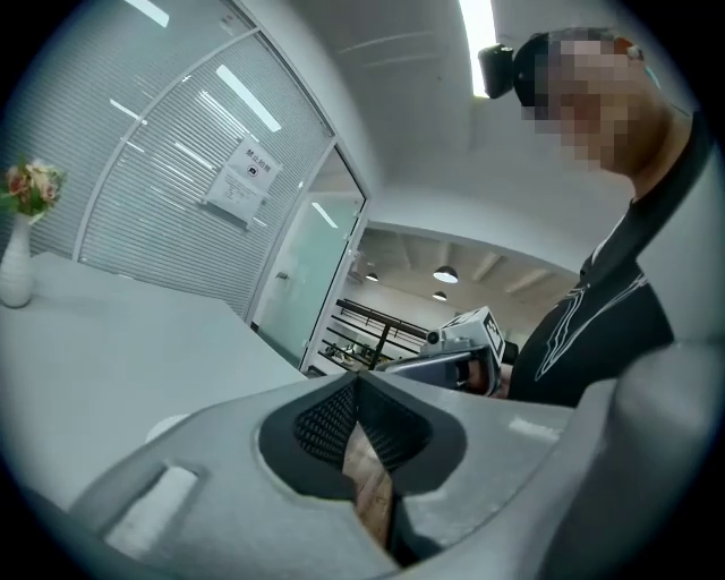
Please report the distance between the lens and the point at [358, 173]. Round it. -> ~1.82 m.
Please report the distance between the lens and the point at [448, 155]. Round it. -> ~2.03 m.
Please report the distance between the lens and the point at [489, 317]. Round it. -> ~0.21 m.
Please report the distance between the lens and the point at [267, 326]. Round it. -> ~2.27 m.
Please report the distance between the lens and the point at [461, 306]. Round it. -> ~5.74 m.
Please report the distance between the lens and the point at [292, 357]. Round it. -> ~2.05 m.
